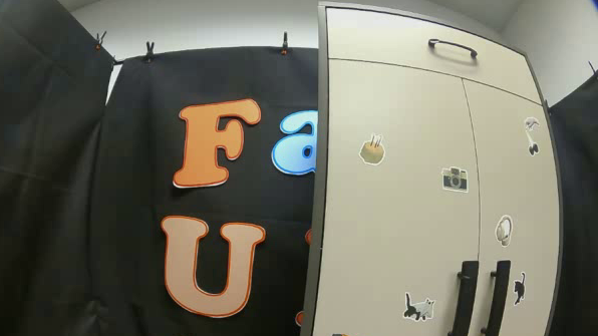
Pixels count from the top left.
depth check: the surface at (471, 34) vs the cabinet seen at (421, 257), which is farther Of the two, the surface at (471, 34) and the cabinet seen at (421, 257), the farther is the surface at (471, 34).
what is distance of the surface at (405, 111) to the camera From where the picture was taken, the surface at (405, 111) is about 0.475 m away.
The surface at (398, 128) closer than 0.26 m to the lens? Return a boolean. False
Is the surface at (79, 229) less than 0.5 m out from the lens? Return a boolean. False
I'd like the distance from the camera to the surface at (484, 326). The z-distance from the camera to the surface at (484, 326) is 0.353 m.
What's the distance to the surface at (353, 212) from the camera position? In this image, the depth of the surface at (353, 212) is roughly 0.418 m.
Depth estimate for the surface at (3, 141), please. The surface at (3, 141) appears at a camera distance of 0.503 m.
